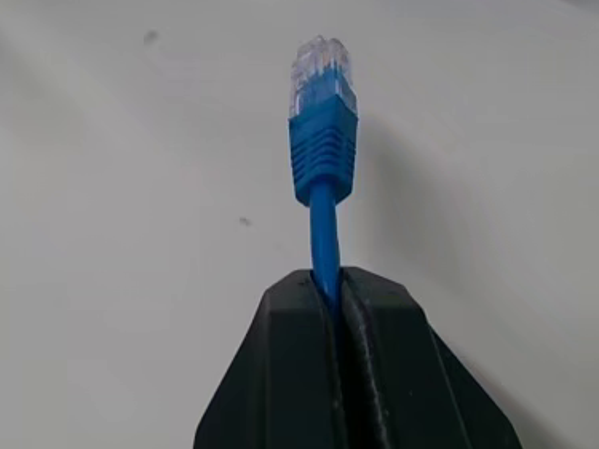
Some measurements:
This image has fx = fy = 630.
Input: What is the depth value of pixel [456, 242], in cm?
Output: 14.2 cm
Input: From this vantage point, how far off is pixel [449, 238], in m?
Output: 0.142 m
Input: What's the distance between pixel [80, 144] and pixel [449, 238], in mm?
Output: 114 mm
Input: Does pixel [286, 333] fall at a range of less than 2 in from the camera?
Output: nope
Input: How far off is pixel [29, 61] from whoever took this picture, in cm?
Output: 21.4 cm
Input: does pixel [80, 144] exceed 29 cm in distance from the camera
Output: nope
